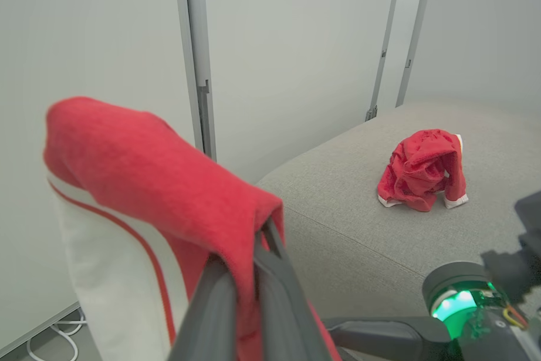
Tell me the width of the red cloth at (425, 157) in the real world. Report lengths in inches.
It measures about 4.9 in.
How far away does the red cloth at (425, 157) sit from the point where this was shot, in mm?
The camera is 426 mm from the red cloth at (425, 157).
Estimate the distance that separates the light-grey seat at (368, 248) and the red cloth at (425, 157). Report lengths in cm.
It comes to 16.1 cm.
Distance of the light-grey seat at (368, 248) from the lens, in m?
Roughly 0.439 m.
